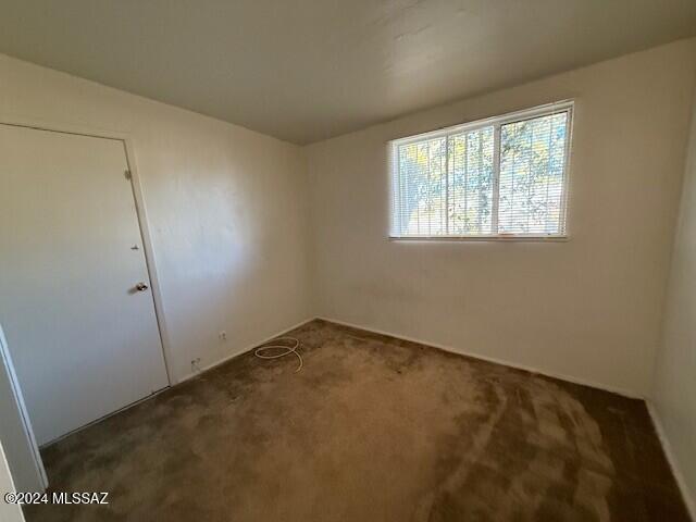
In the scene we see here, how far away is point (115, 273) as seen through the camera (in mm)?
2090

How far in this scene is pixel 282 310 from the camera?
3.57 metres

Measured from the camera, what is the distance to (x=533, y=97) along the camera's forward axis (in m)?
2.14

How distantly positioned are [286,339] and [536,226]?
2842 mm

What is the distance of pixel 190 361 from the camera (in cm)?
260

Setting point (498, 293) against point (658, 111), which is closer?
point (658, 111)

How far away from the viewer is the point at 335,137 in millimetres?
3363

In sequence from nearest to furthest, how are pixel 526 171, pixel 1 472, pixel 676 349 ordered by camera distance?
pixel 1 472
pixel 676 349
pixel 526 171

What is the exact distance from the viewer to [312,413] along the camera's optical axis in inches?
79.4

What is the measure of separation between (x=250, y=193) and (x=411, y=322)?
2.35 m

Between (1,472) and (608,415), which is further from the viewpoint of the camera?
(608,415)

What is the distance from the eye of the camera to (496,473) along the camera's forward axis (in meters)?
1.48

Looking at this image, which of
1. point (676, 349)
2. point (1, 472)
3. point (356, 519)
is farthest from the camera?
point (676, 349)

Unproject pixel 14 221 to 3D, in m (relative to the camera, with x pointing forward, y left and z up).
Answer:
(1.68, 2.05, 0.24)

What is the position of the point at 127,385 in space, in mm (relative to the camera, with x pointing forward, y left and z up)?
(2188, 1765, -998)

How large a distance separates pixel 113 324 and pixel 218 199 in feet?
4.56

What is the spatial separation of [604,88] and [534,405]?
7.48 ft

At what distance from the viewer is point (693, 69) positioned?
1.65 metres

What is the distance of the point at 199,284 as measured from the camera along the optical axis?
2664 mm

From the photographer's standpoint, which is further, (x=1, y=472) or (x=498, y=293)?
(x=498, y=293)

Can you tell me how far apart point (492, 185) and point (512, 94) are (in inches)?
28.4

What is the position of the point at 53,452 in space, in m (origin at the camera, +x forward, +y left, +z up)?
(1.77, 1.90, -1.24)

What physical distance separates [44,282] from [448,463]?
277cm
